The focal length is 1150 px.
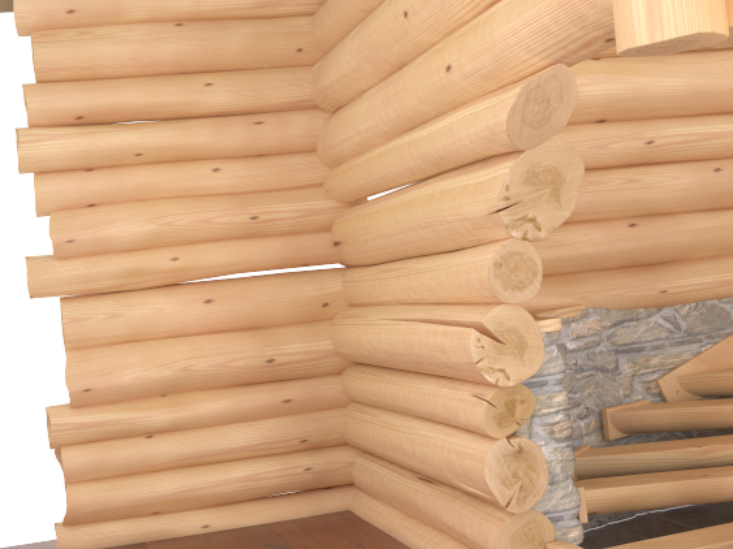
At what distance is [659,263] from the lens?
8253mm

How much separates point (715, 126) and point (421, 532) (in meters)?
3.51

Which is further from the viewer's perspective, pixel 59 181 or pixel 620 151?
pixel 59 181

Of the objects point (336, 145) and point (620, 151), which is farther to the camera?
point (336, 145)

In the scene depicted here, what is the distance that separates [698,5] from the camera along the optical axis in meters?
4.24

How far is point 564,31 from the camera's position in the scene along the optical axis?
16.8 ft

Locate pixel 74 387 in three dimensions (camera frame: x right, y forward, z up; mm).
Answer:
(-2230, 8741, -861)

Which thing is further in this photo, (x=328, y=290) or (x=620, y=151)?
(x=328, y=290)

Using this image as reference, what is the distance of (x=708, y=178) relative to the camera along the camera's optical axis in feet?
27.0

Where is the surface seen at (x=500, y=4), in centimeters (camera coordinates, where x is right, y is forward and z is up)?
(66, 575, 133)

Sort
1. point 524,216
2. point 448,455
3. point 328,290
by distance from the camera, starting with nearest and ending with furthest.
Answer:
point 524,216 < point 448,455 < point 328,290

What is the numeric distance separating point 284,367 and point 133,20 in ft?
9.80

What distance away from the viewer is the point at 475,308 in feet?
21.9

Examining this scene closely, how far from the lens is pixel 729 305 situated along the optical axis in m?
8.42

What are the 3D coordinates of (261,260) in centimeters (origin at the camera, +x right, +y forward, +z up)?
(-85, 928, 11)

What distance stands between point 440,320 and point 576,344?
1.37 meters

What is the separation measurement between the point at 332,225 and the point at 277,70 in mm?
1322

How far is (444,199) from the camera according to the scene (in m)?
6.88

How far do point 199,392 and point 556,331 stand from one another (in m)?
3.53

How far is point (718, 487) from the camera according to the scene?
6.92m

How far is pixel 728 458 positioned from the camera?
7378 mm

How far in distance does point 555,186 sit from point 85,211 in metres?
4.18

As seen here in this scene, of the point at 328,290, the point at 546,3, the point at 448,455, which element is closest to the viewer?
the point at 546,3
